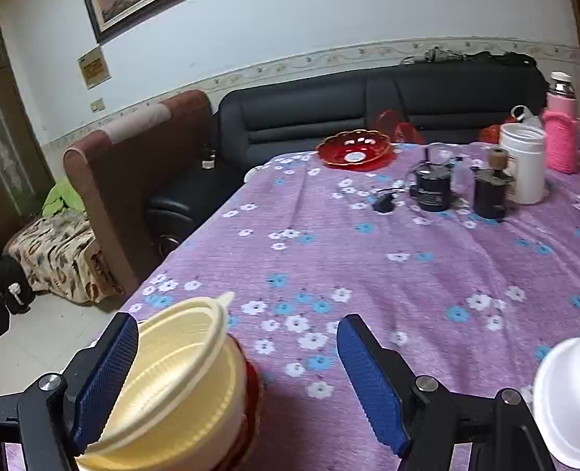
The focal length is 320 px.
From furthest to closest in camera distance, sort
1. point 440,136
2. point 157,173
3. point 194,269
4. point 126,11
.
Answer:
point 126,11 → point 157,173 → point 440,136 → point 194,269

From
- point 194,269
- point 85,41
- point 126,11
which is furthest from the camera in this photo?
point 85,41

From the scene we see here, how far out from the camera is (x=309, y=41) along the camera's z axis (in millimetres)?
1521

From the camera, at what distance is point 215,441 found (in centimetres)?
15.4

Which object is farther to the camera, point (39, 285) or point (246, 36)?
point (39, 285)

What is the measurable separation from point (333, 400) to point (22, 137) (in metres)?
3.521

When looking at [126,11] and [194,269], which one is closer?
[194,269]

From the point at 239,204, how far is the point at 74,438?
53.6 centimetres

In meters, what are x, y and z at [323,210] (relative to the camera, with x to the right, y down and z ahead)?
(0.055, -0.041, 0.518)

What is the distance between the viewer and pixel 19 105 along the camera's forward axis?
84.86 inches

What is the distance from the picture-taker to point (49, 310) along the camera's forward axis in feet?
5.480

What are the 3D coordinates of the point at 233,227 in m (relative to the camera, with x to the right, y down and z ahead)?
(-0.091, -0.013, 0.508)

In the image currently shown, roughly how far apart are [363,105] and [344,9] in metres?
0.572

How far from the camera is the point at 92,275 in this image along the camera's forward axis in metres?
1.417

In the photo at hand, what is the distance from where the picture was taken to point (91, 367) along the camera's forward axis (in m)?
0.074

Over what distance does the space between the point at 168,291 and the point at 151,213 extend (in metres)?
1.111

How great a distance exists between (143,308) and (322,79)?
58.51 inches

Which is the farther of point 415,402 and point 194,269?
point 194,269

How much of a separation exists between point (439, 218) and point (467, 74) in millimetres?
1239

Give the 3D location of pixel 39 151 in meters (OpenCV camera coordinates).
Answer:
(-2.530, -0.879, 2.474)

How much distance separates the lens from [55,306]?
5.566 ft

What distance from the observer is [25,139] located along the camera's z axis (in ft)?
7.527

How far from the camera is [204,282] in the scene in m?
0.399
